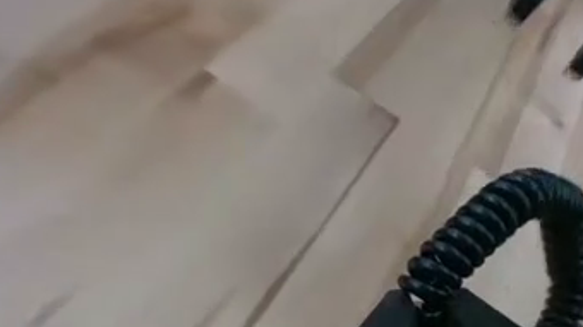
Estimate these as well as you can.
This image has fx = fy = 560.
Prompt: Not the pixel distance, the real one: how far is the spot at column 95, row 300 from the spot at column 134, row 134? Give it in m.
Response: roughly 0.072 m

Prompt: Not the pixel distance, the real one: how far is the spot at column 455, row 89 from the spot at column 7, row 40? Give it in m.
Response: roughly 0.212 m

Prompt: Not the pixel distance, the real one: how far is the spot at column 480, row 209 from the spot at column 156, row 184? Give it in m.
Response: roughly 0.153 m

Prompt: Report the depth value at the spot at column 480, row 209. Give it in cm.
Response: About 9.7 cm.

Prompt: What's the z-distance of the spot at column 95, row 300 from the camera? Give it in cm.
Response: That's 19.1 cm.

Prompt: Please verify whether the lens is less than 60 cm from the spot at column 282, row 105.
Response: Yes.

